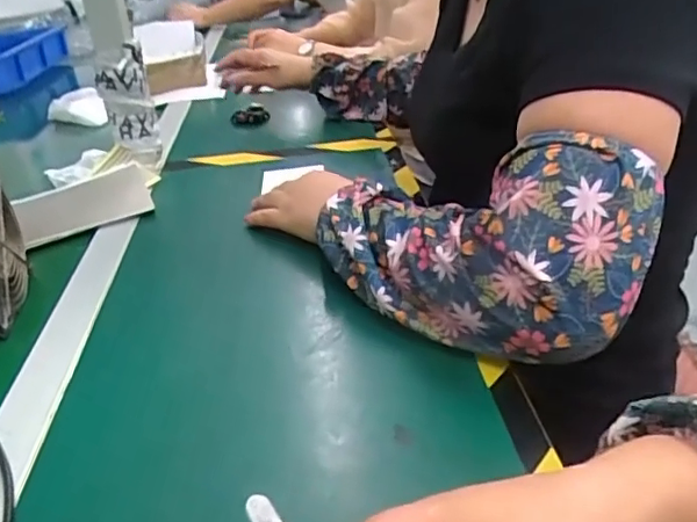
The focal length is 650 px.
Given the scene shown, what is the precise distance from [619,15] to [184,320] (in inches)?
16.04

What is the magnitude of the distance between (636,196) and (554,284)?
74 millimetres

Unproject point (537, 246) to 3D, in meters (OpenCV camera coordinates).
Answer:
(0.114, -0.009, 0.401)

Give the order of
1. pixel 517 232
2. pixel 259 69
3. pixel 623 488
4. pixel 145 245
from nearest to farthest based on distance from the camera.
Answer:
pixel 623 488
pixel 517 232
pixel 145 245
pixel 259 69

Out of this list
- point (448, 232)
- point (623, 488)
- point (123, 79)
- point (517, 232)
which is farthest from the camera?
point (123, 79)

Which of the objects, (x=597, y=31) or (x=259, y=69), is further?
(x=259, y=69)

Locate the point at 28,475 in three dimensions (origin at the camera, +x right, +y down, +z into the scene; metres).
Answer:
(-0.189, 0.127, 0.376)

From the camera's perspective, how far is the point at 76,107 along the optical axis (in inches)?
45.09

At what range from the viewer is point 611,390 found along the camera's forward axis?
635 mm

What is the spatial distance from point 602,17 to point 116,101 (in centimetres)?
58.8

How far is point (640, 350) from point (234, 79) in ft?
2.274

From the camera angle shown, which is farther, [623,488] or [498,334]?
[498,334]

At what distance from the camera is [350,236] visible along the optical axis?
0.511m

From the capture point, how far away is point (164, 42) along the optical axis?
4.897ft

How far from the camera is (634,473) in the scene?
0.231 metres

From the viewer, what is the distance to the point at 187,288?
59.7 centimetres

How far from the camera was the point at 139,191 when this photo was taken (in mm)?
752

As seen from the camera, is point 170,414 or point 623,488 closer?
point 623,488

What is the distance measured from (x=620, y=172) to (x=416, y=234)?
142 millimetres

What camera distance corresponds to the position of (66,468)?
0.399 metres

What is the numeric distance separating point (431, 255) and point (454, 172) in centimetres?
30.4

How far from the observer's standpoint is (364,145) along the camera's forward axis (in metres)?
0.879

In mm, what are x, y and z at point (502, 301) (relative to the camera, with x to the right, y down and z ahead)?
(96, 25, 415)
